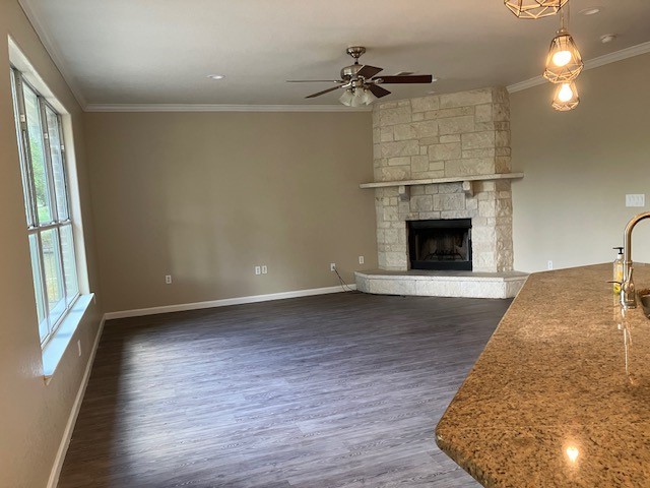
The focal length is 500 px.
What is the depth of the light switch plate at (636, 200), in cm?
502.0
